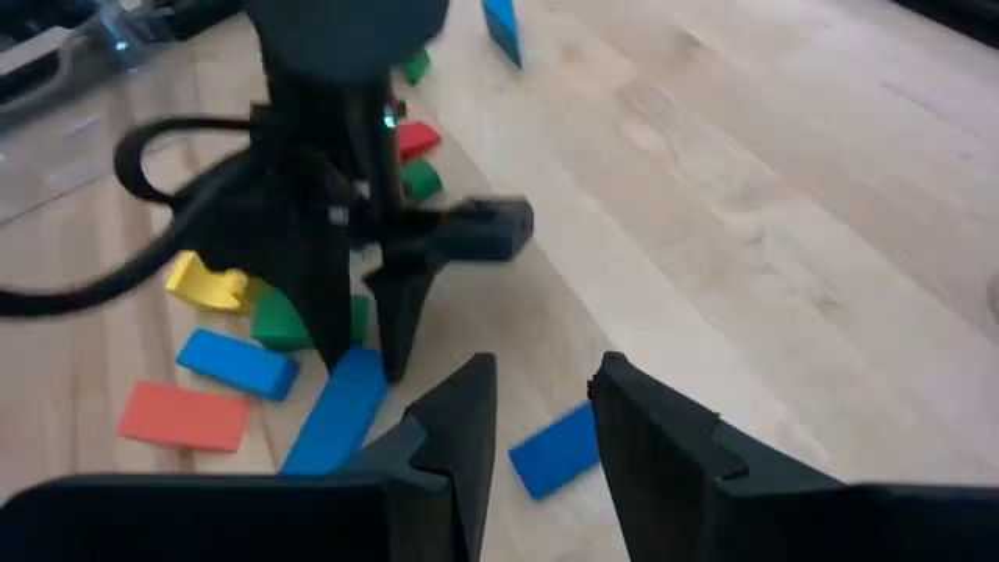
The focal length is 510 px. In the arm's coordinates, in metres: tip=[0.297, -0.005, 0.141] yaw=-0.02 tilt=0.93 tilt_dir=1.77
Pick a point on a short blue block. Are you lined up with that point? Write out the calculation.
Short blue block: pixel (556, 453)
Going straight down, the gripper lands at: (617, 483)
Error right in the picture ≈ -0.025 m
Error up in the picture ≈ 0.011 m
Picture right, in the arm's axes = (cos(yaw), sin(yaw)) = (cos(-0.02), sin(-0.02)) = (1.000, -0.020)
Picture up, in the arm's axes = (-sin(yaw), cos(yaw)) = (0.020, 1.000)
Move = error right × picture right + error up × picture up = -0.025 × (1.000, -0.020) + 0.011 × (0.020, 1.000) = (-0.025, 0.011) m
Goal = tip + move = (0.297, -0.005) + (-0.025, 0.011) = (0.272, 0.006) m
Distance to move = √((-0.025)² + 0.011²) = 0.027 m
Lined up (within 0.02 m)? 0.027 ≥ 0.02, so no
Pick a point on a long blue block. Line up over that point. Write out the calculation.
Long blue block: pixel (333, 420)
Going straight down, the gripper lands at: (617, 483)
Error right in the picture ≈ -0.141 m
Error up in the picture ≈ 0.033 m
Picture right, in the arm's axes = (cos(yaw), sin(yaw)) = (cos(-0.02), sin(-0.02)) = (1.000, -0.020)
Picture up, in the arm's axes = (-sin(yaw), cos(yaw)) = (0.020, 1.000)
Move = error right × picture right + error up × picture up = -0.141 × (1.000, -0.020) + 0.033 × (0.020, 1.000) = (-0.140, 0.036) m
Goal = tip + move = (0.297, -0.005) + (-0.140, 0.036) = (0.157, 0.031) m
Distance to move = √((-0.140)² + 0.036²) = 0.145 m
Lined up before the move (within 0.02 m)? 0.145 ≥ 0.02, so no
